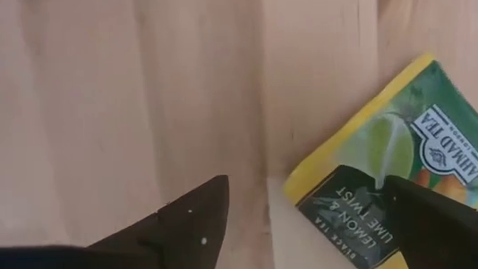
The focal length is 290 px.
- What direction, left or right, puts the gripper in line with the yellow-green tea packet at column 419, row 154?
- right
